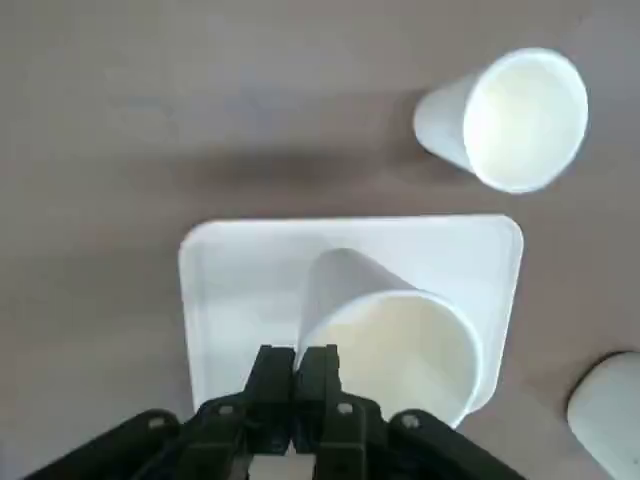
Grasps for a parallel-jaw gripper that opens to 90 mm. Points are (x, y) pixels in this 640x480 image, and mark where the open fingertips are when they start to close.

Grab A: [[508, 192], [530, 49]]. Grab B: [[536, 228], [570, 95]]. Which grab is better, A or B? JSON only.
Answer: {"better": "A", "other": "slips"}

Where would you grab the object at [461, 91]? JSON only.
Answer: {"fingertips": [[489, 193], [507, 47]]}

